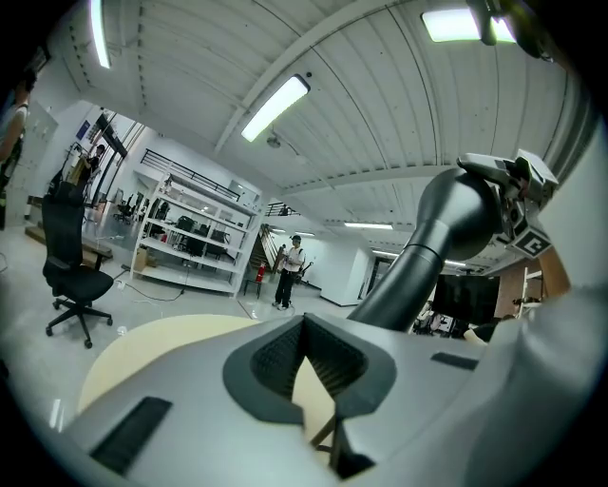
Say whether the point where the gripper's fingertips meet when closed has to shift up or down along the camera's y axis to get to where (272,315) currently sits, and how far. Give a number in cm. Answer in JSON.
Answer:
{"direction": "down", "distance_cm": 143.9}

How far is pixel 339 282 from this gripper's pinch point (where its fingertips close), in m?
5.574

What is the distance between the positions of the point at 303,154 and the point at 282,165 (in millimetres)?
689

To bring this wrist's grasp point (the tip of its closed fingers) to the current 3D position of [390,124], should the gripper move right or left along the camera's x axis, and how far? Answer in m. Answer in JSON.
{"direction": "right", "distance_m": 1.021}

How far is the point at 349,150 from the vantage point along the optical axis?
1.908m

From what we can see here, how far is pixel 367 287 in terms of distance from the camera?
5.511 m

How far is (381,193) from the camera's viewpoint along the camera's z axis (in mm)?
2635

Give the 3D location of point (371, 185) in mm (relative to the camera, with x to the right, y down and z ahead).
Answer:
(1338, -1105, 2525)

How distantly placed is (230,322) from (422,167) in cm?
272.6

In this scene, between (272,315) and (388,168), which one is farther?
(272,315)

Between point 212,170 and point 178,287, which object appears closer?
point 178,287

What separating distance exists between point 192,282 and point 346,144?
3543 mm

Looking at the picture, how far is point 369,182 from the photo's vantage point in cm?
215.6

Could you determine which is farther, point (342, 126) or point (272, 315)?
point (272, 315)

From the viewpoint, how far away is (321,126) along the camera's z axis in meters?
1.635

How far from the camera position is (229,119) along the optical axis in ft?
5.741

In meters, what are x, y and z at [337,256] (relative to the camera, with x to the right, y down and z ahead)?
(1.374, 0.538, 5.567)

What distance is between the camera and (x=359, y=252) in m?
5.225

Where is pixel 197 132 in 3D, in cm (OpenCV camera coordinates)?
(-216.5, -225.7, 210.1)

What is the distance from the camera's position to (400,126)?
1.202 m

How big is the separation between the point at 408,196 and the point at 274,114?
2661 mm

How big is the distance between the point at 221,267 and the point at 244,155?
2427mm

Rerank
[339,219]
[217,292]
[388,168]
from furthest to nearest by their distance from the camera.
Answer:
[339,219]
[217,292]
[388,168]

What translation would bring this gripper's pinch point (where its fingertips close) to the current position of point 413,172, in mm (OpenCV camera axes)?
(1579, -1060, 1527)

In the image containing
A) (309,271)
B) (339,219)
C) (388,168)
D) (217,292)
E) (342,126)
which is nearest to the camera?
(342,126)

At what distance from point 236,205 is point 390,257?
5.609m

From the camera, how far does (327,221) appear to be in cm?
518.3
